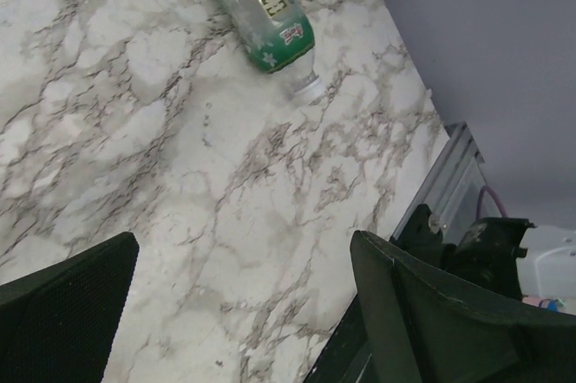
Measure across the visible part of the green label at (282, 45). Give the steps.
True size: about 6.3 cm
Endpoints: (250, 57), (313, 35)
Size in pixels = sqrt((313 - 250)^2 + (57 - 35)^2) = 67 px
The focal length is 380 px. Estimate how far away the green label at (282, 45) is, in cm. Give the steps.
Depth = focal length * true size / size in pixels = 380 * 6.3 / 67 = 35.7 cm
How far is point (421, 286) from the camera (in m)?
0.09
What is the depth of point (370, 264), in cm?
12.8
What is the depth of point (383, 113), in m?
0.52
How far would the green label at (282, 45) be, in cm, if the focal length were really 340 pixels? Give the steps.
Depth = focal length * true size / size in pixels = 340 * 6.3 / 67 = 32.0 cm
